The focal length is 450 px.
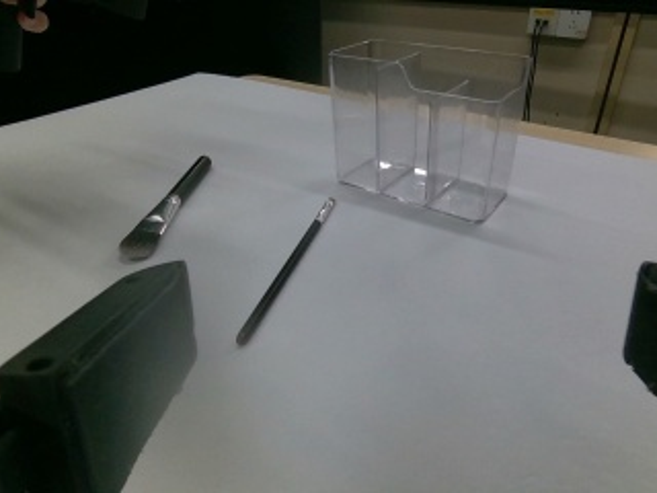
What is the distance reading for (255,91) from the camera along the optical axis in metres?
0.596

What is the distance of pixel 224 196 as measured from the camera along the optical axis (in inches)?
14.11

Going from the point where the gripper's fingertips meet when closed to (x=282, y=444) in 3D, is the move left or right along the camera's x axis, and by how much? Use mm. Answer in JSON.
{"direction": "left", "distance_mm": 37}

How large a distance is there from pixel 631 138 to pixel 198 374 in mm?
1541

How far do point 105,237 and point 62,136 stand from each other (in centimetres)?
23.9

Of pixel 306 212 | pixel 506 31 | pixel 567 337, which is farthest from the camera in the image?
pixel 506 31

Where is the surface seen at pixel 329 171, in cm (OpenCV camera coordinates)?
(0.2, -6.5, 38.6)

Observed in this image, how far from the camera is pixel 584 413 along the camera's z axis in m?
0.177

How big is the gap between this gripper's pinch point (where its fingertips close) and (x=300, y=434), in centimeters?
10.3

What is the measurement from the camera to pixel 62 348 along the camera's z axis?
64 mm

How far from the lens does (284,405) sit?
0.195 metres

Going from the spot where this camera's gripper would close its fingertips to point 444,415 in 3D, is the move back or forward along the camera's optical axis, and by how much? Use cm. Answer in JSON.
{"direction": "forward", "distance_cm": 7.2}

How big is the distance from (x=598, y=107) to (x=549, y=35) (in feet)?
0.886

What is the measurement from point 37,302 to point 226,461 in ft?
0.526

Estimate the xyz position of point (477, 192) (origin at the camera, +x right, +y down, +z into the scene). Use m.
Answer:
(0.099, -0.036, 0.289)

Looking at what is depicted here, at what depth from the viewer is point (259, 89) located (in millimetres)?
602

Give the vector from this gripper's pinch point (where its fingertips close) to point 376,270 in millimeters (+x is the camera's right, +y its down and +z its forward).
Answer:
(11, 6, 157)

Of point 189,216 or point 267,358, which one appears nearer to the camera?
point 267,358

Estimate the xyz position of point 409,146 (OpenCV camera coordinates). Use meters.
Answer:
(0.056, -0.069, 0.303)

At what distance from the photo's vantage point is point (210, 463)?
17.7 cm

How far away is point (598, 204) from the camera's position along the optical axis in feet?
1.027

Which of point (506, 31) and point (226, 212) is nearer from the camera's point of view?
point (226, 212)

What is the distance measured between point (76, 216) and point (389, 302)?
0.246m

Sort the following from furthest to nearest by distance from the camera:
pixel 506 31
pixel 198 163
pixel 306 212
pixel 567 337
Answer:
pixel 506 31, pixel 198 163, pixel 306 212, pixel 567 337

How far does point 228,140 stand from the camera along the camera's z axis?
455 mm

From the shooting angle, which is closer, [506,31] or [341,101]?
[341,101]

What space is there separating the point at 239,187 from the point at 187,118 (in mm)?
201
